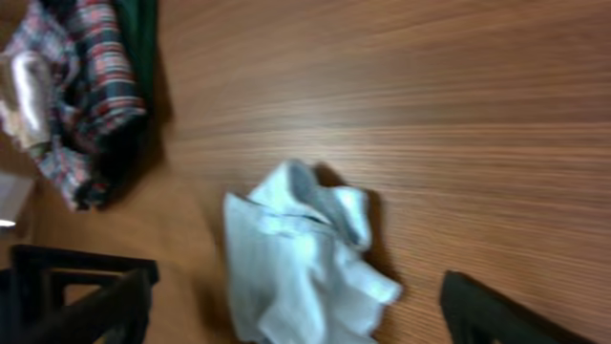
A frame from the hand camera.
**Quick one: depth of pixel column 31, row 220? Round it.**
About 66 centimeters.

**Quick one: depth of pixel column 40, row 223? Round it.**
About 63 centimeters.

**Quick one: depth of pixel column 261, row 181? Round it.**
About 27 centimeters.

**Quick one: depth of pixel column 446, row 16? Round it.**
About 19 centimeters.

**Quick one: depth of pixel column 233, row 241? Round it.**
About 24 centimeters.

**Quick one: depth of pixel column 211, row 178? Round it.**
About 31 centimeters.

